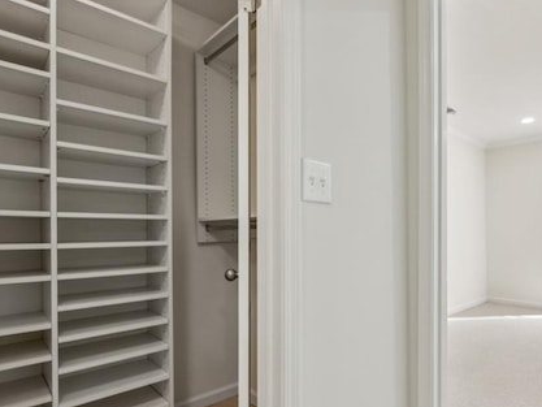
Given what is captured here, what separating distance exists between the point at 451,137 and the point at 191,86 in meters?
3.83

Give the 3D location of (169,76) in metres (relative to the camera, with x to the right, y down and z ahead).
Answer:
(-0.49, -0.63, 1.97)

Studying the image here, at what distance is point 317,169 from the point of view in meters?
1.15

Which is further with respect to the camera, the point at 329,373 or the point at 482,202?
the point at 482,202

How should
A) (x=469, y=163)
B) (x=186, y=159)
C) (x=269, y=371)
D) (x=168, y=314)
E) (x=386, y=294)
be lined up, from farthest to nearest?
(x=469, y=163) → (x=186, y=159) → (x=168, y=314) → (x=386, y=294) → (x=269, y=371)

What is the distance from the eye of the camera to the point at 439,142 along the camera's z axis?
135cm

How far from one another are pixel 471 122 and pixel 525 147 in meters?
1.29

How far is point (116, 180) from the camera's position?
83.7 inches

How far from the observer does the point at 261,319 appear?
112cm

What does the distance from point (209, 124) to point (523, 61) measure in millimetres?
2521

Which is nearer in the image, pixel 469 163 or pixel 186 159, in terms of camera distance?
pixel 186 159

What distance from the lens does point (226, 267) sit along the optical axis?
2.49 m

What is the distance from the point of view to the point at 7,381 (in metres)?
1.79

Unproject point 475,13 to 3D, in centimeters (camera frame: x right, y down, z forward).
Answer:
(130, -120, 235)

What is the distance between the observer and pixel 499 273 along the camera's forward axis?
530cm

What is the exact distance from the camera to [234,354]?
2490 millimetres

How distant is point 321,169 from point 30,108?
1551 mm

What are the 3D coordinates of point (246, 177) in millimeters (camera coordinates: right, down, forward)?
(-73, -80, 1207)

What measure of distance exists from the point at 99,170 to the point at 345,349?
1.60 meters

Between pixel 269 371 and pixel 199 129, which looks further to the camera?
pixel 199 129

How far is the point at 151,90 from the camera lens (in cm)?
211

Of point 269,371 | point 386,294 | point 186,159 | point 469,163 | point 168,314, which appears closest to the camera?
point 269,371

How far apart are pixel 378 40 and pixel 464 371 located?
2.60 m
